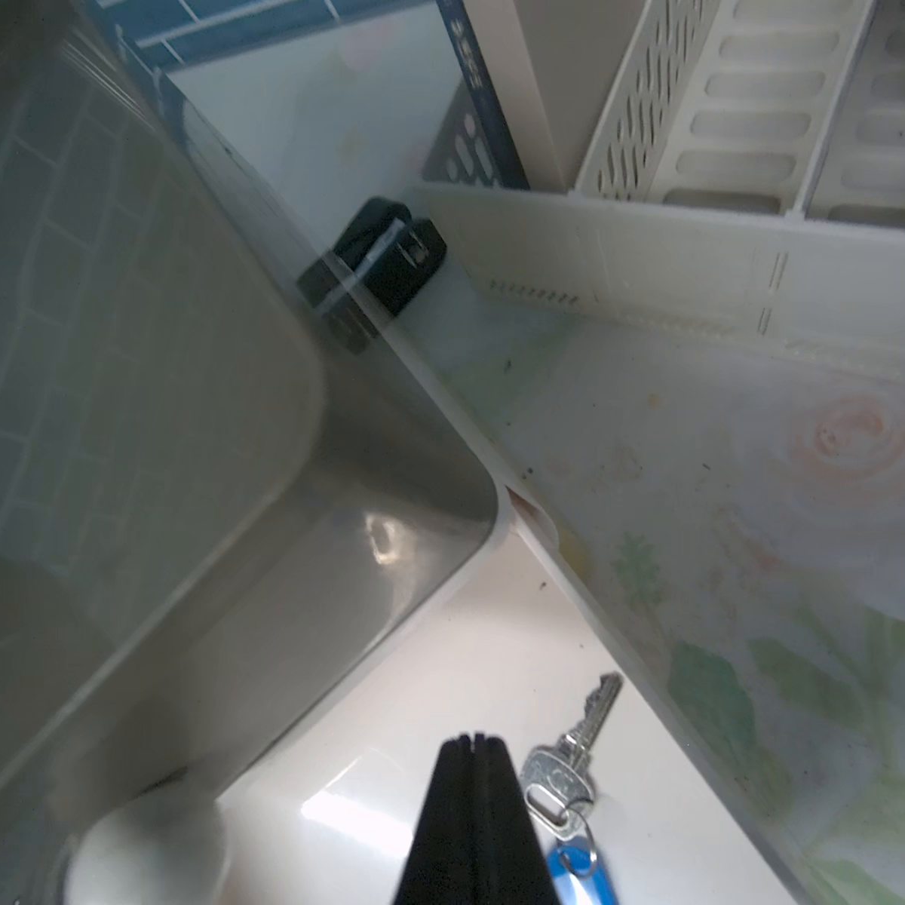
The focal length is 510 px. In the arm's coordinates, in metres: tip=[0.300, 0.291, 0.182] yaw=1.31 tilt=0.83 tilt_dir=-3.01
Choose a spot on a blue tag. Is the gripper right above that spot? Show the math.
Blue tag: pixel (572, 853)
Spot straight below the gripper: (567, 700)
Error right in the picture ≈ -0.001 m
Error up in the picture ≈ -0.045 m
Picture right, in the arm's axes = (cos(yaw), sin(yaw)) = (cos(1.31), sin(1.31)) = (0.258, 0.966)
Picture up, in the arm's axes = (-sin(yaw), cos(yaw)) = (-0.966, 0.258)
Move = error right · picture right + error up · picture up = -0.001 · (0.258, 0.966) + (-0.045) · (-0.966, 0.258) = (0.043, -0.013) m
New position = tip + move = (0.300, 0.291) + (0.043, -0.013) = (0.343, 0.278) m
Distance to move = √(0.043² + (-0.013)²) = 0.045 m
Lined up (within 0.02 m)? 0.045 ≥ 0.02, so no
